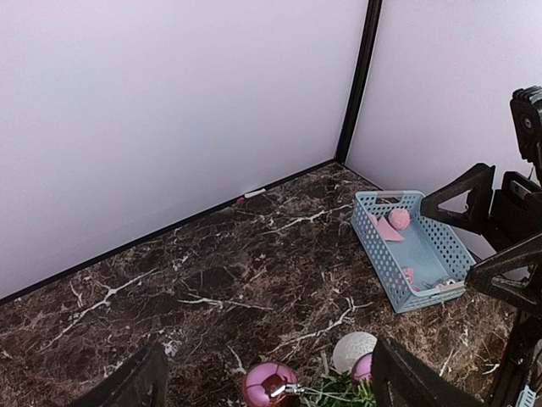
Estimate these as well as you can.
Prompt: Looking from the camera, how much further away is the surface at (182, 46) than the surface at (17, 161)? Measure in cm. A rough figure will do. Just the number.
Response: 10

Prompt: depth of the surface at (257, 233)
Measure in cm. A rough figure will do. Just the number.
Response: 64

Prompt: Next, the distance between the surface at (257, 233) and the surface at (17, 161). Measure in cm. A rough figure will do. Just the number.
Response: 50

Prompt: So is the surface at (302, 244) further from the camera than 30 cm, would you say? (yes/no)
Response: Yes.

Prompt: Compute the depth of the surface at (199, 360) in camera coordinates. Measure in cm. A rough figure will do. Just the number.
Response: 40

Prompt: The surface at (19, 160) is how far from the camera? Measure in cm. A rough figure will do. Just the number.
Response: 35

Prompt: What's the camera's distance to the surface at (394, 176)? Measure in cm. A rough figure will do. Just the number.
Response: 86

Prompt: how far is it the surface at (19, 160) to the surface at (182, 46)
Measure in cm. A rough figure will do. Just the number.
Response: 34

